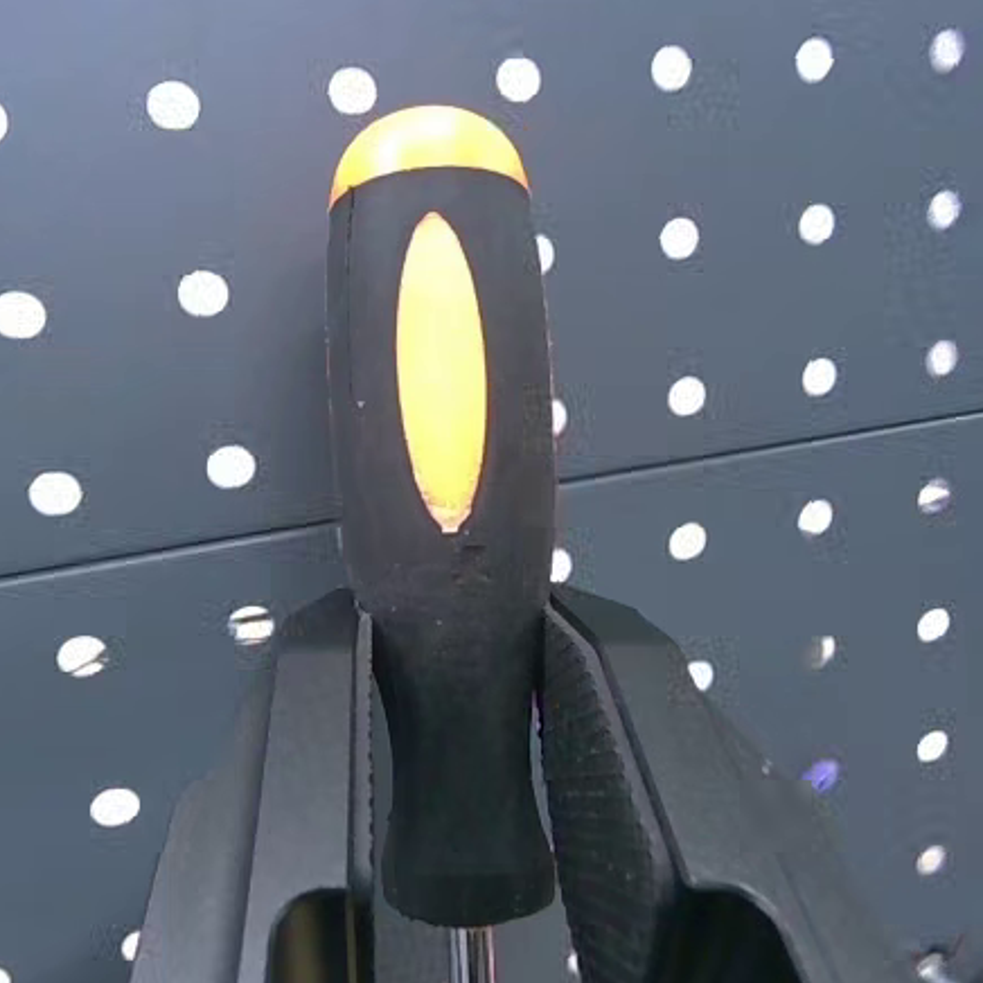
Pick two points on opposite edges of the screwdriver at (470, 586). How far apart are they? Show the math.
Physical size ≈ 2.0 cm
Opposite edges: (355, 591), (547, 583)
Apparent size = √((547 - 355)² + (591 - 583)²) = 192 px
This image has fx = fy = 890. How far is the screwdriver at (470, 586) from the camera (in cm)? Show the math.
Depth = focal length · physical size / apparent size = 890 · 2.0 / 192 = 9.3 cm
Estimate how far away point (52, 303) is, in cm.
12.5
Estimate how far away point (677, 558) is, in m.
0.15
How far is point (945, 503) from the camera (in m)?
0.17
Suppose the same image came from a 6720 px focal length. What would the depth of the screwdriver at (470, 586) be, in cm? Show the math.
Depth = focal length · physical size / apparent size = 6720 · 2.0 / 192 = 70.0 cm
